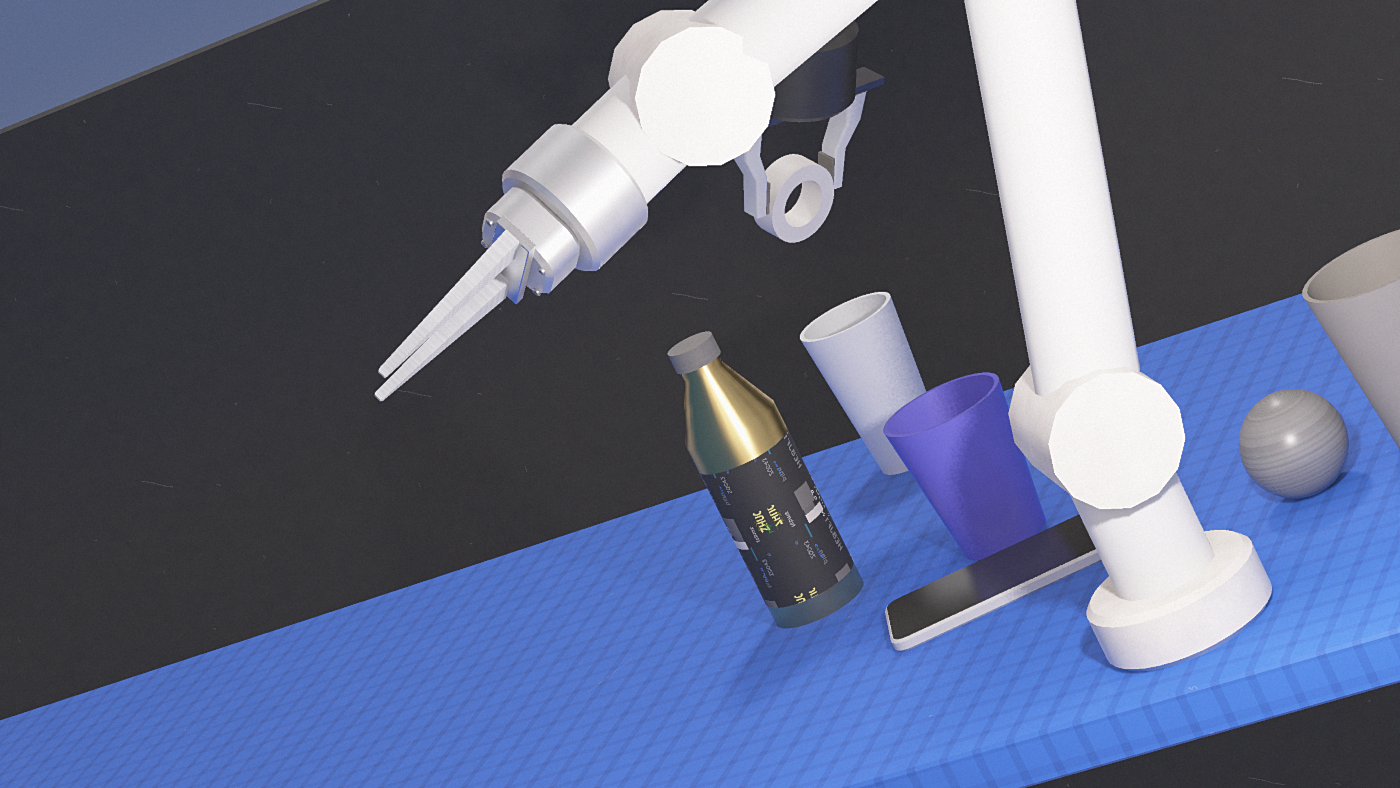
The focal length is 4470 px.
The length of the bottle is about 0.19 m.
In reality, the ball is 0.06 m wide.
The bottle measures 0.06 m across.
The distance from the camera to the cup at (866, 368) is 2.93 m.
